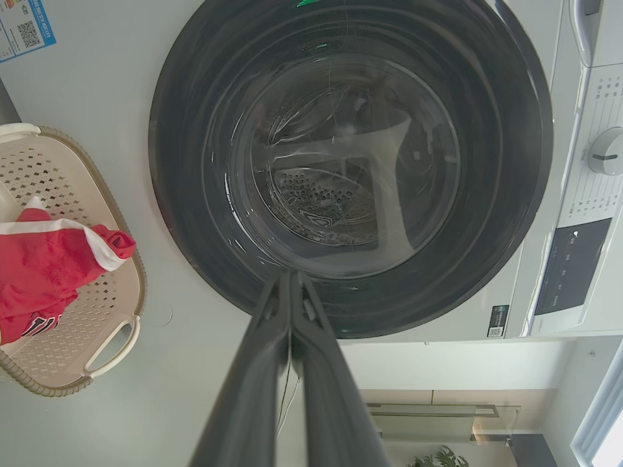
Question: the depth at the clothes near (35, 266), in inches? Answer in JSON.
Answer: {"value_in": 13.2}

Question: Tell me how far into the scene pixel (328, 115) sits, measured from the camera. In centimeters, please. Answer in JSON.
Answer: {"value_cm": 41.7}

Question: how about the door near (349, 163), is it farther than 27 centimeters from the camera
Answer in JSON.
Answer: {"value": true}

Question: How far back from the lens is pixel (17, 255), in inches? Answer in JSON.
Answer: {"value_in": 12.9}

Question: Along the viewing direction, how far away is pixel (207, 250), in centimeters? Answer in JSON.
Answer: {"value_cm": 42.7}

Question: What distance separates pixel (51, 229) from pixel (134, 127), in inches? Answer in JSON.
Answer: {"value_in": 6.3}

